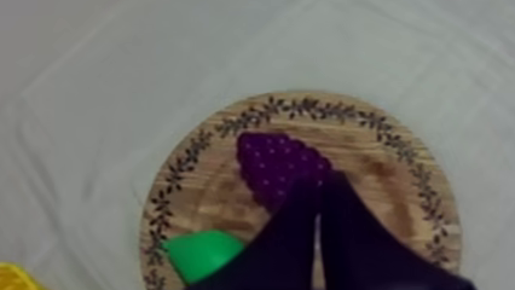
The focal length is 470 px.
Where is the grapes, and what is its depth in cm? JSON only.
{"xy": [278, 166], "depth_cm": 44.2}
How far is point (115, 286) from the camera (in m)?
0.430
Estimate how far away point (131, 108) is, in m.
0.536
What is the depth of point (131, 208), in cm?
47.4
